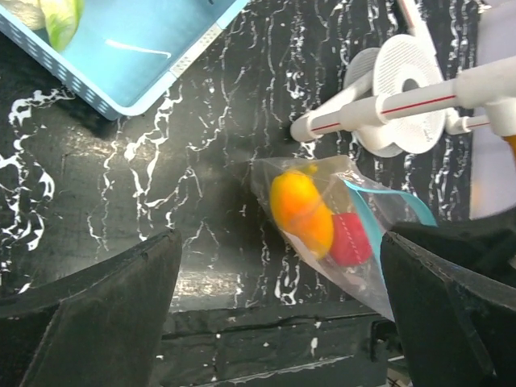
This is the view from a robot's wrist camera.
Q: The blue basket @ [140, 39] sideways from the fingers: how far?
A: The arm's lateral step to align the jaws with the blue basket @ [140, 39] is 16.4 centimetres to the left.
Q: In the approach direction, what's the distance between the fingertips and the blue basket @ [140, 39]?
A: In the gripper's forward direction, the gap from the tips to the blue basket @ [140, 39] measures 31.1 centimetres.
